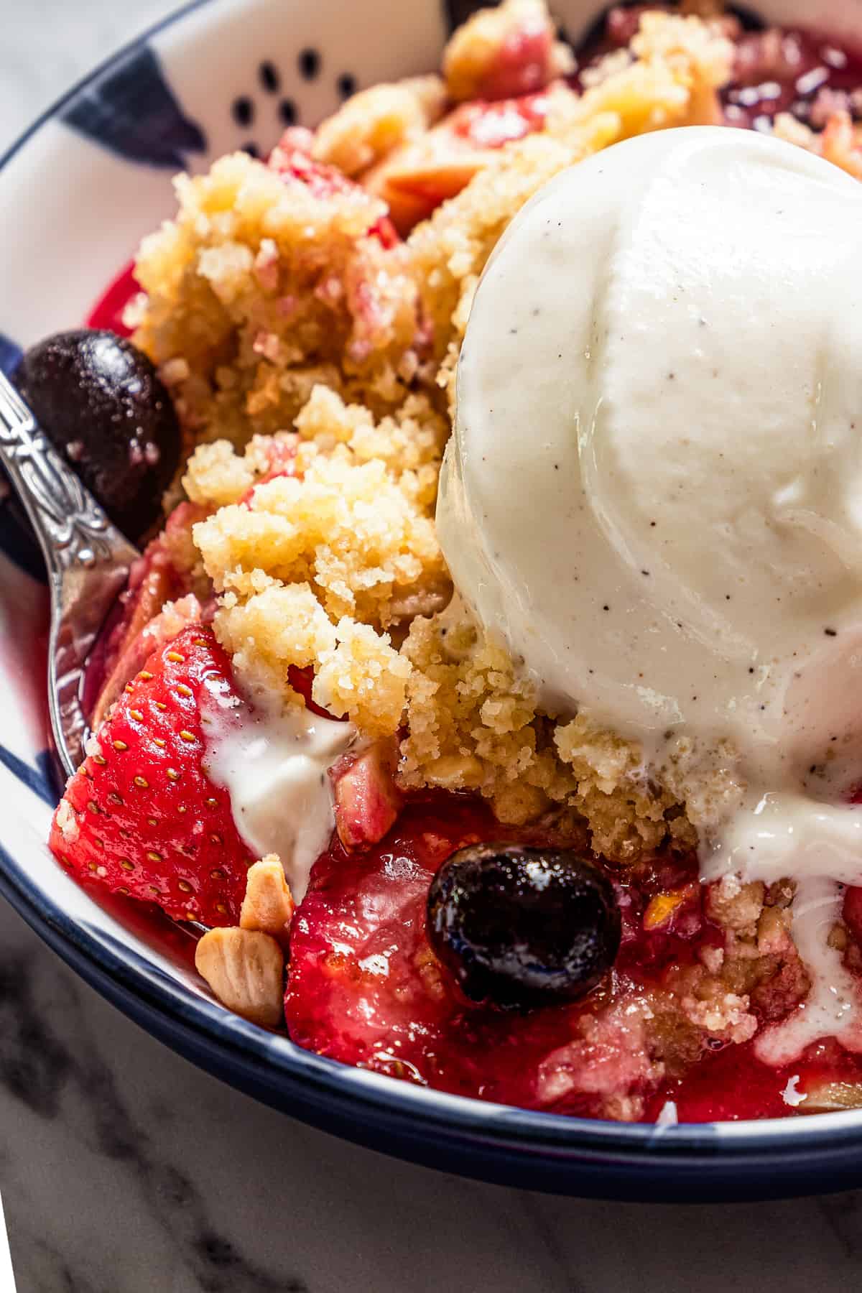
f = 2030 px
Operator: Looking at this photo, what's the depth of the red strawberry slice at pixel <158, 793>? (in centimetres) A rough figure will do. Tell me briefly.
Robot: Depth: 20 centimetres.
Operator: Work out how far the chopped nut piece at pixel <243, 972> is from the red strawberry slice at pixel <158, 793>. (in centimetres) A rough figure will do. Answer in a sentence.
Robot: That's roughly 2 centimetres.
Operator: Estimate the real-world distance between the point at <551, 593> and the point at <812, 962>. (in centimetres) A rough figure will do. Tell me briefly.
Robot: About 4 centimetres apart.
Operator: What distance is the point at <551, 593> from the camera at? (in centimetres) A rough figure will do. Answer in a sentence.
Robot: I'd say 19 centimetres.
